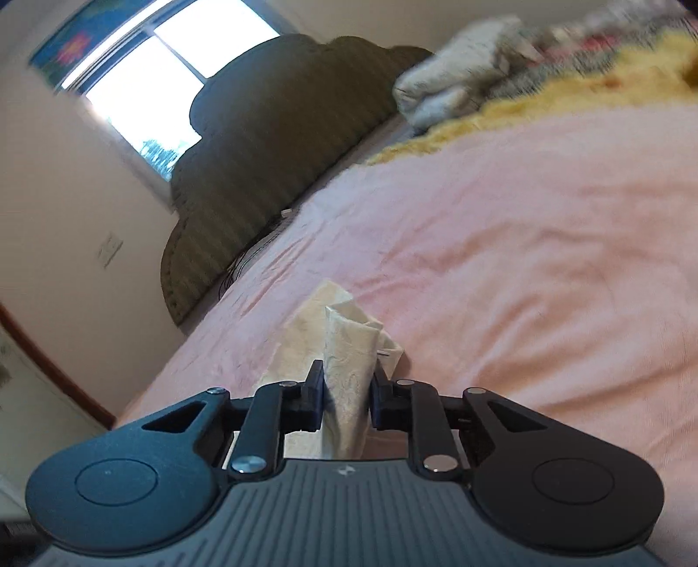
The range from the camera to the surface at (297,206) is 139.5 centimeters.
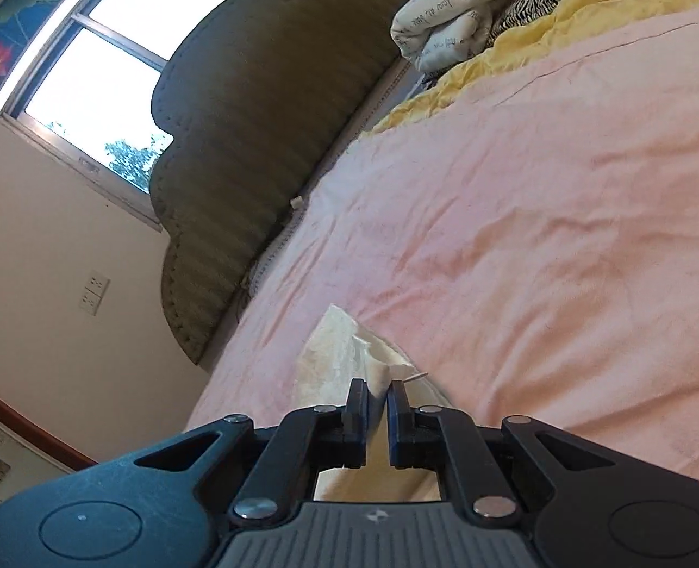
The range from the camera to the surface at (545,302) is 18.4 centimeters.
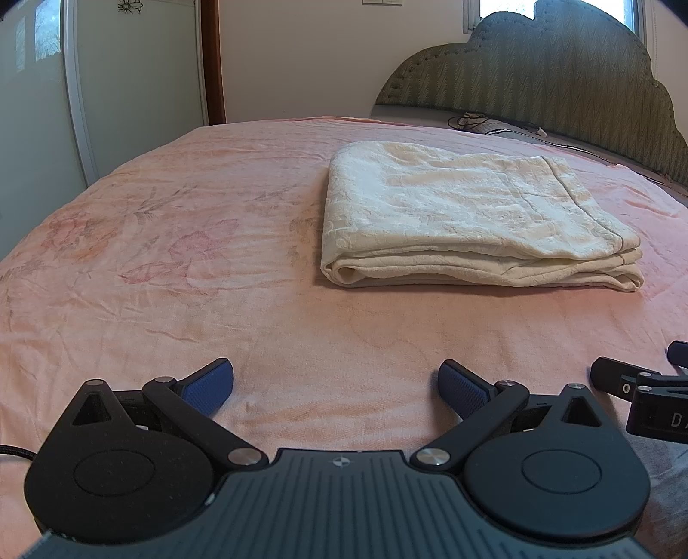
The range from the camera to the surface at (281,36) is 111.4 centimeters.
